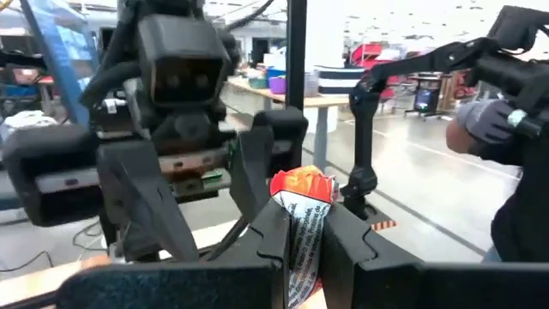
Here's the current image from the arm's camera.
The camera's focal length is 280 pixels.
pixel (166,222) camera depth = 5.7 inches.
depth of pixel (332,88) = 94.9 inches.
proximity winner the red shiny-wrapped mini bar located at (301,221) vs pixel (39,166) = The red shiny-wrapped mini bar located at (301,221).
more distant of pixel (172,241) / pixel (300,142) = Pixel (300,142).
Euclidean pixel (300,142)–pixel (172,241) = 5.1 inches.
